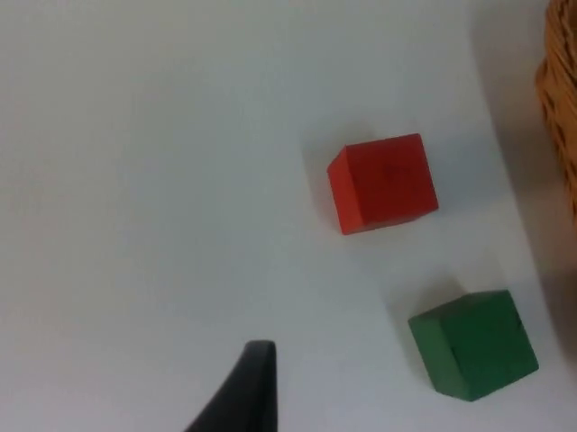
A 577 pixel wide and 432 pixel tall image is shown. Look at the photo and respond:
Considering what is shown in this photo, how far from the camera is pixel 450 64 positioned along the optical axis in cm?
40.7

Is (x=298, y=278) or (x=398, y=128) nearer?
(x=298, y=278)

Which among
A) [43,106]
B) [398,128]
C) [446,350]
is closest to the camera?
[446,350]

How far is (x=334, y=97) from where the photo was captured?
38.8 cm

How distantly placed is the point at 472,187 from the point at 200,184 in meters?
0.190

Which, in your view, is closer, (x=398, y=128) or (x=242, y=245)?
(x=242, y=245)

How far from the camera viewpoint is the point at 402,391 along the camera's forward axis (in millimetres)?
358

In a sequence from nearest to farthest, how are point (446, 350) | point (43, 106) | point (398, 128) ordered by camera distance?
point (446, 350)
point (43, 106)
point (398, 128)

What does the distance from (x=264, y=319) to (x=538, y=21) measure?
0.308 meters

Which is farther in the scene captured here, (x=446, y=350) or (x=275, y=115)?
(x=275, y=115)

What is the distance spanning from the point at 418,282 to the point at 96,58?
0.854 feet

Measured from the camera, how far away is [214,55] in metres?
0.380

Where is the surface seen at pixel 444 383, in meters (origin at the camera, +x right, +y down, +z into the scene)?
(0.094, 0.097, 0.342)

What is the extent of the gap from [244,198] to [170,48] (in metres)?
0.114

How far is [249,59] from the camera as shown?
38.3cm

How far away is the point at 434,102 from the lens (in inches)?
15.73

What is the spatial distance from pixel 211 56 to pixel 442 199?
0.187m

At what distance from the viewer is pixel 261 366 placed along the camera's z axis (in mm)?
101

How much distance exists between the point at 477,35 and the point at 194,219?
250 mm

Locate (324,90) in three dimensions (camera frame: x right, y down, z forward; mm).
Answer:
(22, -95, 388)

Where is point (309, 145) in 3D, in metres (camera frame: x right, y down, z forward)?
(0.012, -0.055, 0.379)

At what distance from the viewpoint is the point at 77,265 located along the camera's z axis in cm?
34.0

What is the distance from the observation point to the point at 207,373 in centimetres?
34.1
